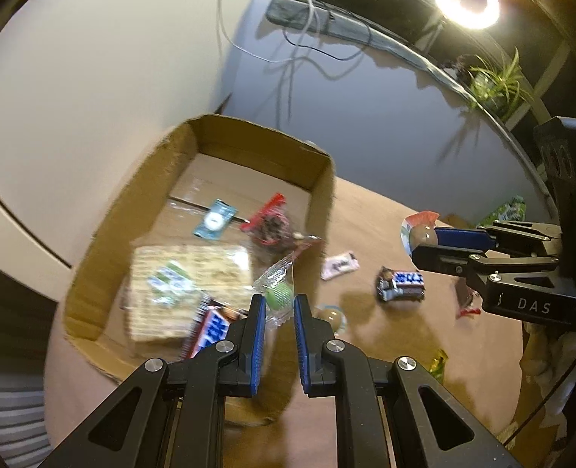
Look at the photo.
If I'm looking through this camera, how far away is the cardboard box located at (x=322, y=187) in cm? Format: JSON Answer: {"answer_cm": 25}
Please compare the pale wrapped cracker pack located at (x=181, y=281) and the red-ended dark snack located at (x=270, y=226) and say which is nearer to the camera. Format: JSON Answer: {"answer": "pale wrapped cracker pack"}
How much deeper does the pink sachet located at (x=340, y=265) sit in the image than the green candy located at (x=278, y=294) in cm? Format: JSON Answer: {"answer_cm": 13}
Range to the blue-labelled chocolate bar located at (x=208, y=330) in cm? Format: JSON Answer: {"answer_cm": 13}
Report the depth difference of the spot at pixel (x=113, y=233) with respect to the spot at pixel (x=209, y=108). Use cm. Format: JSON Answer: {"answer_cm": -32}
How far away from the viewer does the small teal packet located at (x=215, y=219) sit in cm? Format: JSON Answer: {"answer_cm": 23}
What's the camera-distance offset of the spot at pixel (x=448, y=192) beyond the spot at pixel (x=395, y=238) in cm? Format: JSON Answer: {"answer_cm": 45}
